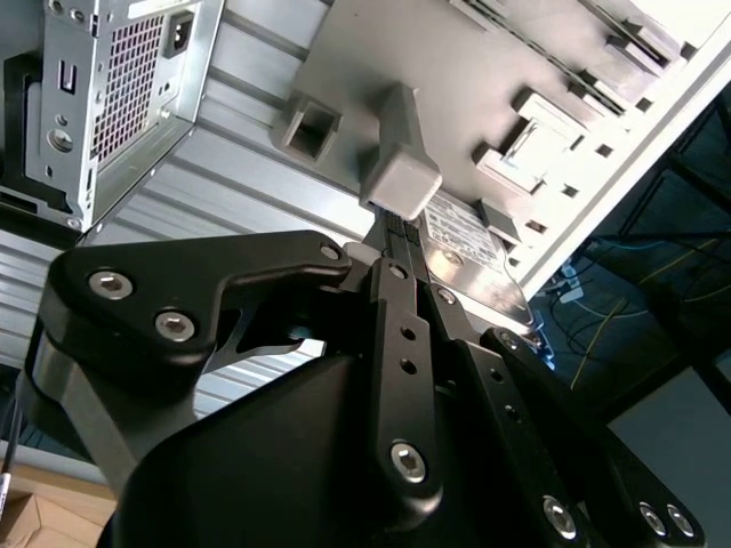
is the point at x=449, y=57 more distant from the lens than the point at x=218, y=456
yes
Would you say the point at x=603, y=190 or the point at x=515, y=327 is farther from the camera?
the point at x=603, y=190
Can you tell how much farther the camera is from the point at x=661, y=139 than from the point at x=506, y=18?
about 54 mm
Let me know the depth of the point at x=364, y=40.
about 304 mm
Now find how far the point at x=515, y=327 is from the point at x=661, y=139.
about 214 mm
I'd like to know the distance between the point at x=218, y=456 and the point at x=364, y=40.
about 305 mm
